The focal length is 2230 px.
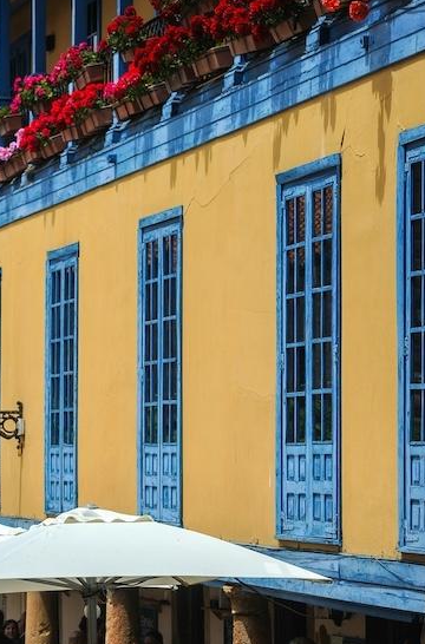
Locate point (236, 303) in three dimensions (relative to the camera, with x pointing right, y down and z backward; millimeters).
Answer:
(170, -129, -15702)

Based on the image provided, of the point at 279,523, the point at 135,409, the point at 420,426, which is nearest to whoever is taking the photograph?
the point at 420,426

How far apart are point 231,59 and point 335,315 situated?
2830 mm

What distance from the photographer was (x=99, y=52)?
754 inches

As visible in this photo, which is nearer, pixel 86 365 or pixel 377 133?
pixel 377 133

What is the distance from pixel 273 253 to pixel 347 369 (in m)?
1.62

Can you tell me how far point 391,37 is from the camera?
1298 cm

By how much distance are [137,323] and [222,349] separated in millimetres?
2195

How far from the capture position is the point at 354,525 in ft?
44.3

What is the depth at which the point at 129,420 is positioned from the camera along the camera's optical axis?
18.3 meters

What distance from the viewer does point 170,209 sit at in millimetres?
17170

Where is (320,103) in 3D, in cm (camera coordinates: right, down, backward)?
(68, -138, -1413)

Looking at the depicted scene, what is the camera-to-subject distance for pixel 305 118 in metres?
14.4

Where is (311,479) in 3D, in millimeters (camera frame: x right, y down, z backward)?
(627, 1002, -14196)

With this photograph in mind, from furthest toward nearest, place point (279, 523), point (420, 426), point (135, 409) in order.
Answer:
point (135, 409) > point (279, 523) > point (420, 426)

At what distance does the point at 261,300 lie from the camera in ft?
49.8

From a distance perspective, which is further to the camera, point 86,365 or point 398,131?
point 86,365

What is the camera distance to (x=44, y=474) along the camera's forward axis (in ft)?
68.7

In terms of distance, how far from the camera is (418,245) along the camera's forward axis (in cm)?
1254

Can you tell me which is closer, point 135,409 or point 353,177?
point 353,177

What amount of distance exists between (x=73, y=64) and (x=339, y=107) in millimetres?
6350

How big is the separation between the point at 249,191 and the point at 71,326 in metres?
4.93

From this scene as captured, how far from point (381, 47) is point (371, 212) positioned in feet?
3.18
